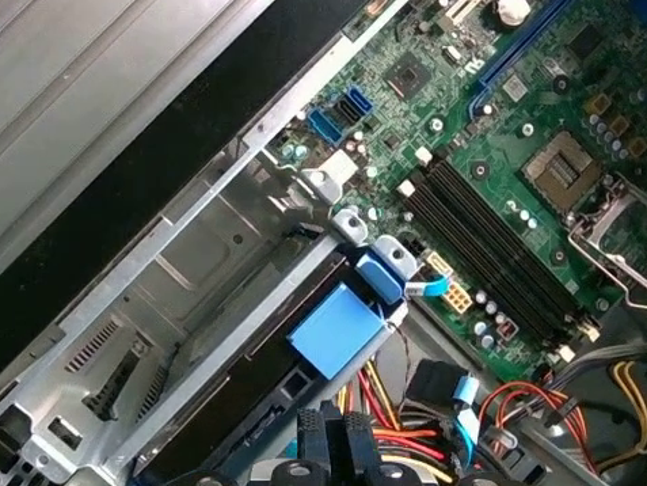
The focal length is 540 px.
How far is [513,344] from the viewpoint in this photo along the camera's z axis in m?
0.34

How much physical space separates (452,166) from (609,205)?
0.343ft

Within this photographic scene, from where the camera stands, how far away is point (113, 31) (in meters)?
0.30

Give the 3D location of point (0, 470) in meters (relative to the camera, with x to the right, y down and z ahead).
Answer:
(-0.095, 0.067, 0.153)

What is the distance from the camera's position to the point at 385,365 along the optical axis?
0.34 m

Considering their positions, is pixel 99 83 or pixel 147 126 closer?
pixel 147 126

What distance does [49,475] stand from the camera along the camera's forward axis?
0.16 meters

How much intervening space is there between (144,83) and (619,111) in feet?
0.95

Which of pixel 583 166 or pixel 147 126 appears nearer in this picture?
pixel 147 126

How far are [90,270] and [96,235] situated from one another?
0.01 meters

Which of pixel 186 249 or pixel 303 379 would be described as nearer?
pixel 303 379

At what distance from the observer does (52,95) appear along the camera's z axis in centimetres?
30.1

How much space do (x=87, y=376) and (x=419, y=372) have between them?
19.5 centimetres

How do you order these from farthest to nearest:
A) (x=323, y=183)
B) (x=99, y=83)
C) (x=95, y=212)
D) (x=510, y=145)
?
(x=510, y=145) → (x=99, y=83) → (x=323, y=183) → (x=95, y=212)

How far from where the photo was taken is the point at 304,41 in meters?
0.15

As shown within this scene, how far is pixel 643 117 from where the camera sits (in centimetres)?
34.2

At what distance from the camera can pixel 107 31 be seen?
0.30 m

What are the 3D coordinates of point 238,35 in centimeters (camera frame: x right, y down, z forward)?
(-2.4, -5.8, 14.8)

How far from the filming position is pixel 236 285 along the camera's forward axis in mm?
320

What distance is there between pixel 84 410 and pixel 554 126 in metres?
0.30

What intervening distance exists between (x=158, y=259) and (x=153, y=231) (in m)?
0.17

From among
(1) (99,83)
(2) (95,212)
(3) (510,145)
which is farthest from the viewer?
(3) (510,145)

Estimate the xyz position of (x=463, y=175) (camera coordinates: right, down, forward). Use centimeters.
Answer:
(8.3, -4.0, 32.5)
